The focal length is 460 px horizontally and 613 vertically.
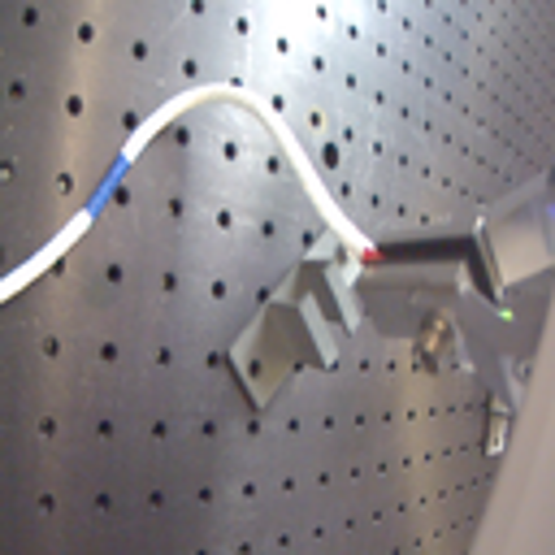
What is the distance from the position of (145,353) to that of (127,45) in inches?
3.91

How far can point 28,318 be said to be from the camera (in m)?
0.158

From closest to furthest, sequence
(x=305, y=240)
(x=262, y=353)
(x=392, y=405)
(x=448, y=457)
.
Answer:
(x=262, y=353) → (x=305, y=240) → (x=392, y=405) → (x=448, y=457)

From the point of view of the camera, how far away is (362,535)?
10.55 inches

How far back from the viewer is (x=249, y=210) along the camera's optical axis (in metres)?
0.215

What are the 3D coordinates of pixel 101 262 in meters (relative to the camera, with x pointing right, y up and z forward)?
(-0.073, 0.006, 0.175)

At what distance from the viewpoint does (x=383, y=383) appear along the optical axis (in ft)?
0.897

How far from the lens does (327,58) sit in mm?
241

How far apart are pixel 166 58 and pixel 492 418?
32.2 centimetres

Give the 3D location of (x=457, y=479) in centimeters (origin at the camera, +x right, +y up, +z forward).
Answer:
(13.9, -11.8, 32.9)

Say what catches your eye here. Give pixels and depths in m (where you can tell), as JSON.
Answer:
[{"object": "fixture", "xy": [301, 336], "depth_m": 0.212}, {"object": "cable", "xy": [218, 93]}]

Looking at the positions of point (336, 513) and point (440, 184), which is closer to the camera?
point (336, 513)

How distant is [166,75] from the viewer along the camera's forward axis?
18.8cm

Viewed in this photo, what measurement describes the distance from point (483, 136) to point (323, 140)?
17.6cm

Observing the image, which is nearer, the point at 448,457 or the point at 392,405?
the point at 392,405

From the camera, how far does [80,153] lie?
0.168m

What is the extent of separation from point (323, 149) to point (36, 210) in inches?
6.08

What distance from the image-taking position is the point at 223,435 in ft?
0.689
